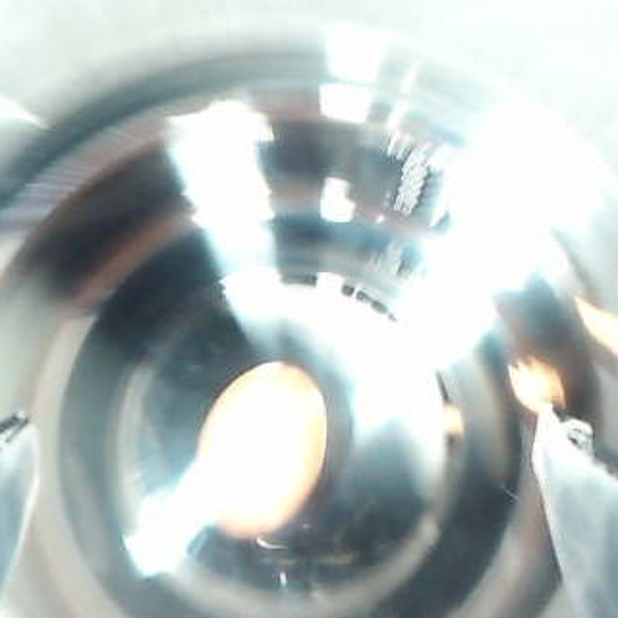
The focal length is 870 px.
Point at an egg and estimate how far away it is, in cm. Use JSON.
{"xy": [259, 447], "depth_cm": 34.0}
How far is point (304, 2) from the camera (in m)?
0.433
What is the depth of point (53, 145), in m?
0.276
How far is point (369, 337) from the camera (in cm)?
34.1
